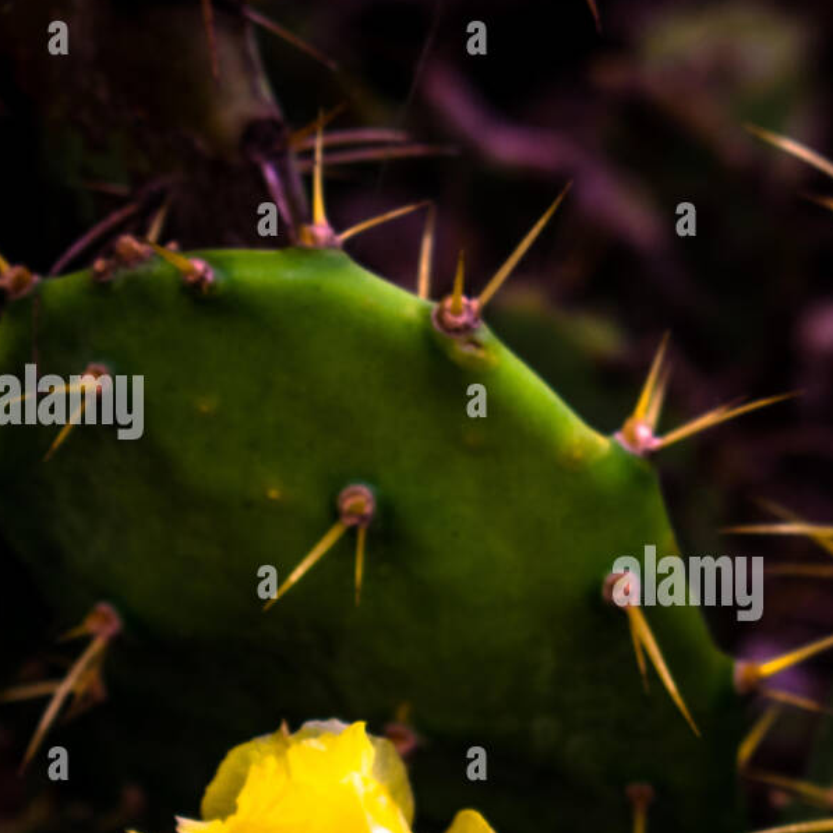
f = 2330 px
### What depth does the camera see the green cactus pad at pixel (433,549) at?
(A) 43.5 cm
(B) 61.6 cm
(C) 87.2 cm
(A)

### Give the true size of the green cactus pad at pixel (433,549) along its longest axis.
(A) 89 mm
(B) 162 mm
(B)

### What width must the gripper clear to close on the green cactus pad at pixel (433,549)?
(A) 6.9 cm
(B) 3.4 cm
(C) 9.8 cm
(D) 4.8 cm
(C)

